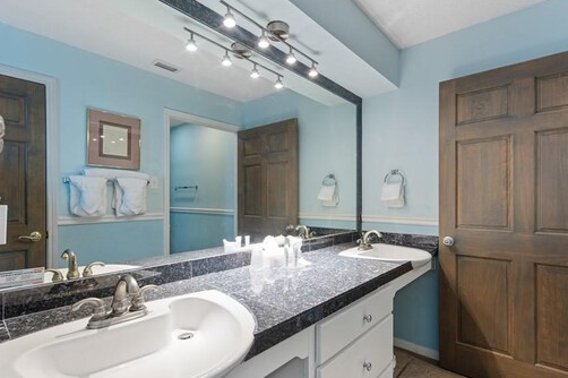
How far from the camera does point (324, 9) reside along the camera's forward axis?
152cm

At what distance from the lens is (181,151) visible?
1.37 m

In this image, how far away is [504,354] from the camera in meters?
1.75

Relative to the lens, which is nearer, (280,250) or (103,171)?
(103,171)

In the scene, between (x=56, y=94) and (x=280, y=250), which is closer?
(x=56, y=94)

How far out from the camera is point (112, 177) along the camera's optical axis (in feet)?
3.70

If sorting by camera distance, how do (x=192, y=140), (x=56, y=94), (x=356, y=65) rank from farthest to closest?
(x=356, y=65) → (x=192, y=140) → (x=56, y=94)

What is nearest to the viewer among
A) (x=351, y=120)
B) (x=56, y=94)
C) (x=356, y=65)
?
(x=56, y=94)

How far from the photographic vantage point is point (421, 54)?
2.21 m

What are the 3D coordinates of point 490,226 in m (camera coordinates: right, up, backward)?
(1.25, -0.24, -1.82)

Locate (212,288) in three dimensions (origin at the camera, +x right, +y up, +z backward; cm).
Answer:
(-28, -38, -113)

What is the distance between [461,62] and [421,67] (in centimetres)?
25

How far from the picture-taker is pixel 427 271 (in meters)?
2.06

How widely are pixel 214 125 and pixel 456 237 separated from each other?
1.66m

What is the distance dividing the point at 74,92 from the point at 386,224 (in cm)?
210

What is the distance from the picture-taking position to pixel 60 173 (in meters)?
1.00

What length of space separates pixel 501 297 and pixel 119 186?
2.14 metres

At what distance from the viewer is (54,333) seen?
718 mm

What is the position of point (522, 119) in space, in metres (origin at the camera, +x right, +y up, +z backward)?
(1.36, 0.39, -1.74)

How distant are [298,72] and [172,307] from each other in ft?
4.91

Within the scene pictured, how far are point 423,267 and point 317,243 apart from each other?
2.34ft

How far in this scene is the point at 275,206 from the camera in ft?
6.21

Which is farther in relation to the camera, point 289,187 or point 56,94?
point 289,187
